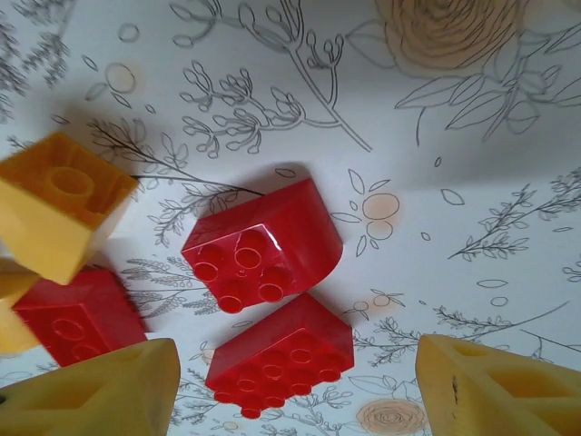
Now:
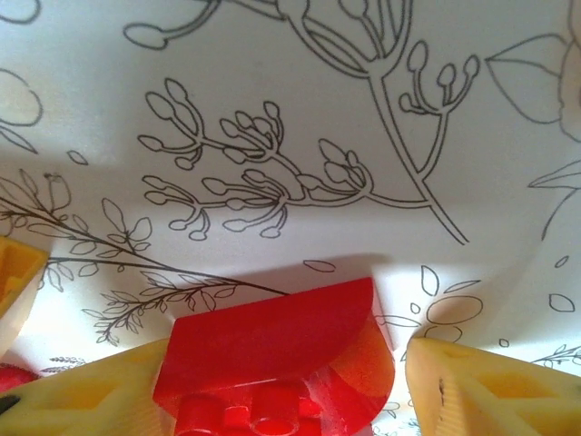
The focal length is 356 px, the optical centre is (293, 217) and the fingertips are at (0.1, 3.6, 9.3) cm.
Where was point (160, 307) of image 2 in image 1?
[193, 211]
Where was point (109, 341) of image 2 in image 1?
[163, 243]
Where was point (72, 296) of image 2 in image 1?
[142, 205]
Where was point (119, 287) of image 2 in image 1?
[169, 196]
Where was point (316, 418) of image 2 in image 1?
[278, 266]
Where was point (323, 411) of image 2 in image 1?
[284, 263]
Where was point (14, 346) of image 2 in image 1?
[103, 248]
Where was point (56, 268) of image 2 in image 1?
[135, 183]
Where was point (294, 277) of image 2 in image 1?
[271, 182]
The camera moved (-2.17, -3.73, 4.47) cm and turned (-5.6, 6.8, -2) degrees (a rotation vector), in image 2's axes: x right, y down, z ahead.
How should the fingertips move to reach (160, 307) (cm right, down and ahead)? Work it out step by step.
Same point in image 1: (193, 211)
Lens distortion: small
With the camera's turn undone = (193, 211) rotated by (5.6, -6.8, 2) degrees = (146, 171)
Parallax in y = 171 - 307 = -136 px
Pixels from centre = 171 - 217 = -46 px
Depth = (focal length * move down - pixels from centre * move ahead) / parallax = (356 * (-3.73) - (-46) * 4.47) / (-136) = (-1327.88 - (-205.62)) / (-136) = -1122.26 / (-136) = 8.3 cm
Right of the camera = (x - centre x) * depth / focal length = (160 - 293) * 8.3 / 356 = -3.1 cm
Down from the camera = (y - centre y) * depth / focal length = (307 - 217) * 8.3 / 356 = 2.1 cm
Offset = (right, down, depth) - fingertips = (-3.1, 2.1, 8.3) - (0.1, 3.6, 9.3) = (-3.2, -1.5, -1.0) cm
Is that point where the fingertips would close? no
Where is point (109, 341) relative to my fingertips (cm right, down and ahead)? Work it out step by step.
Same point in image 1: (163, 243)
Lens distortion: small
With the camera's turn undone = (163, 243) rotated by (5.6, -6.8, 2) degrees = (113, 203)
Parallax in y = 203 - 341 = -138 px
Pixels from centre = 203 - 217 = -14 px
Depth = (focal length * move down - pixels from centre * move ahead) / parallax = (356 * (-3.73) - (-14) * 4.47) / (-138) = (-1327.88 - (-62.58)) / (-138) = -1265.3 / (-138) = 9.2 cm
Right of the camera = (x - centre x) * depth / focal length = (109 - 293) * 9.2 / 356 = -4.8 cm
Down from the camera = (y - centre y) * depth / focal length = (341 - 217) * 9.2 / 356 = 3.2 cm
Offset = (right, down, depth) - fingertips = (-4.8, 3.2, 9.2) - (0.1, 3.6, 9.3) = (-4.9, -0.4, -0.1) cm
Is that point where the fingertips would close? maybe
